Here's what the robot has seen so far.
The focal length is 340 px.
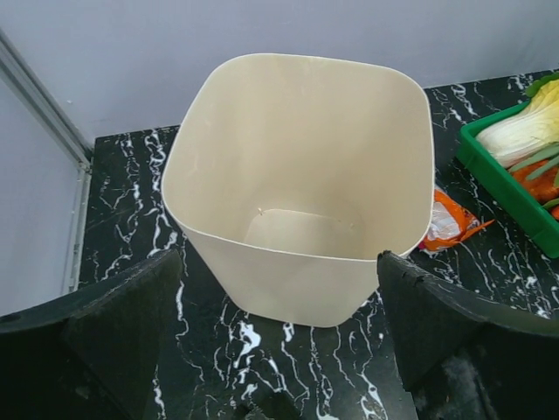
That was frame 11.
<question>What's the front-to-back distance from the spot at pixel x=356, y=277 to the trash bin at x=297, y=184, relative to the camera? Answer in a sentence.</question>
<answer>It's 22.5 cm deeper.</answer>
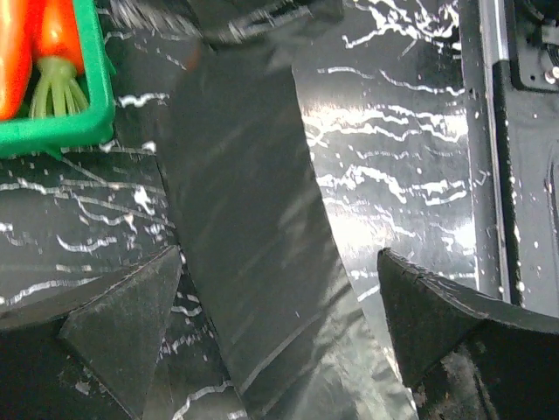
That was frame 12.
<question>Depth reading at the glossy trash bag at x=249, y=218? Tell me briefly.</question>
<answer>Maybe 27.1 cm.</answer>
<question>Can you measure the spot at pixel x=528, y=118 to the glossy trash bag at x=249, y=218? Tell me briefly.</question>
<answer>Around 29.5 cm, point to point.</answer>
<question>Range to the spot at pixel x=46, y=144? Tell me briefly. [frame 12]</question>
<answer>Depth: 21.5 cm.</answer>
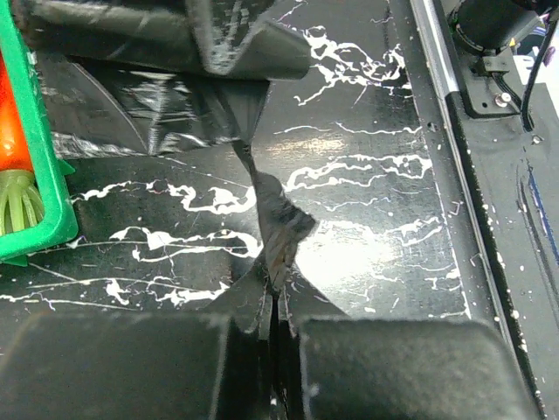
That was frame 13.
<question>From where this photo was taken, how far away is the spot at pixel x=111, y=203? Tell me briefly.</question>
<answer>Somewhere near 27.1 cm.</answer>
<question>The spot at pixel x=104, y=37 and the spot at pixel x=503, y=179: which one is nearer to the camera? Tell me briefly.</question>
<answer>Closer: the spot at pixel x=104, y=37</answer>
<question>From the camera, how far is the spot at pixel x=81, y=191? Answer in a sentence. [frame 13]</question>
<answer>I'd say 26.9 cm.</answer>
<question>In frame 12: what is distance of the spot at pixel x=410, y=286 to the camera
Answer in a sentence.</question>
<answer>I'd say 11.0 cm.</answer>
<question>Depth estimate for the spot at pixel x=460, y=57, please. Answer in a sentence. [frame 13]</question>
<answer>It's 35.4 cm away.</answer>
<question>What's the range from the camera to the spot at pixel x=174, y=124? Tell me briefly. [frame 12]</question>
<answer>Approximately 27.0 cm.</answer>
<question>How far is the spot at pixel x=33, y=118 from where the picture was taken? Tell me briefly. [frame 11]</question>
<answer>52.3 cm from the camera.</answer>
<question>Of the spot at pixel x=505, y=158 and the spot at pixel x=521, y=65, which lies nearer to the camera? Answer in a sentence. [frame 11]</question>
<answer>The spot at pixel x=505, y=158 is nearer the lens.</answer>
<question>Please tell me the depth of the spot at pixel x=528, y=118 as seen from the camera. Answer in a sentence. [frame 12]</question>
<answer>I'd say 33.5 cm.</answer>
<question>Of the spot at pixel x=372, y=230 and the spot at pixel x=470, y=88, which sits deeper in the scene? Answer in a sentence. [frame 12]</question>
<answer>It would be the spot at pixel x=470, y=88.</answer>
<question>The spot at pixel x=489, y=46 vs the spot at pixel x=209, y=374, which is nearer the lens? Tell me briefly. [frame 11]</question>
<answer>The spot at pixel x=209, y=374, I think.</answer>
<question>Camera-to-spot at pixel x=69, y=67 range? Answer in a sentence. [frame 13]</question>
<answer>The depth is 11.2 cm.</answer>
